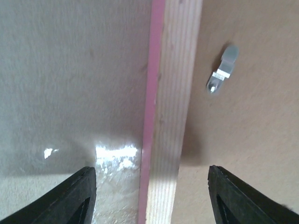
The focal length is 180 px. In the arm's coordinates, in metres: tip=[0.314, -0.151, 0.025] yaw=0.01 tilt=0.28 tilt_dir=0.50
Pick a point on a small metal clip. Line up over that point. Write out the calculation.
Small metal clip: pixel (222, 70)
Where the gripper would land: (152, 177)
Offset right in the picture ≈ 0.043 m
Offset up in the picture ≈ 0.053 m
Picture right, in the arm's axes = (cos(yaw), sin(yaw)) = (cos(0.01), sin(0.01)) = (1.000, 0.010)
Picture up, in the arm's axes = (-sin(yaw), cos(yaw)) = (-0.010, 1.000)
Move = offset right * picture right + offset up * picture up = 0.043 * (1.000, 0.010) + 0.053 * (-0.010, 1.000) = (0.042, 0.053) m
Goal = tip + move = (0.314, -0.151) + (0.042, 0.053) = (0.356, -0.098) m
Length of the move = sqrt(0.042^2 + 0.053^2) = 0.068 m
Lined up before the move (within 0.02 m)? 0.068 >= 0.02, so no
